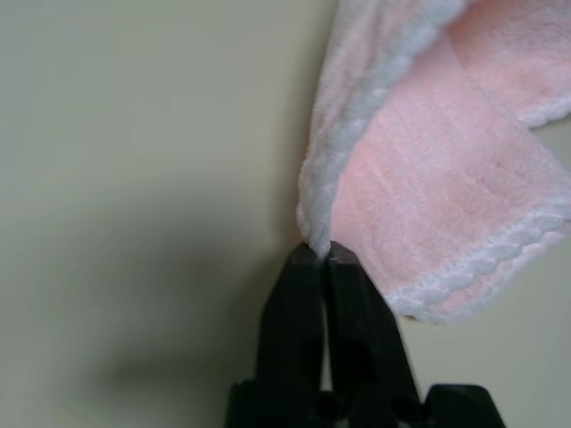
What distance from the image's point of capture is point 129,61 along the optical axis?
0.505 ft

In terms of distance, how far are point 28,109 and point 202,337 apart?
0.368 ft

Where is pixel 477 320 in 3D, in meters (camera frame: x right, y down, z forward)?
(0.077, 0.042, 0.138)

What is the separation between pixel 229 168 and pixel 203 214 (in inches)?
0.90

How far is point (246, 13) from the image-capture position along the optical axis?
7.03 inches

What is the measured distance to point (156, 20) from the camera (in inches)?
6.52

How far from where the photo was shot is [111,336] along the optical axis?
11.2cm

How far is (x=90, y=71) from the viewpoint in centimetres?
14.8

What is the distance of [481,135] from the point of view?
142mm

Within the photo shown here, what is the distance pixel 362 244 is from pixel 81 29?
0.15 meters

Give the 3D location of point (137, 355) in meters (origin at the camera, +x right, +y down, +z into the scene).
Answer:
(-0.047, 0.045, 0.112)

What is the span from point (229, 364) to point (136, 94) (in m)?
0.12

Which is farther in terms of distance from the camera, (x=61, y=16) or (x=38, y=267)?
(x=61, y=16)

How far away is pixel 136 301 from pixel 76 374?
27 mm

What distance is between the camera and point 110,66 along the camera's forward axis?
15.1cm

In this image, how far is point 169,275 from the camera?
12.2 cm

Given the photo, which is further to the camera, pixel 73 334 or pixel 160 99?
pixel 160 99

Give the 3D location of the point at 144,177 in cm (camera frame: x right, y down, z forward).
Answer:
(-5.4, -1.5, 13.4)

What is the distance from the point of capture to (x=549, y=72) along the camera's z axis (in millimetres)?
152

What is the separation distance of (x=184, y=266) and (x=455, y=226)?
0.10 meters
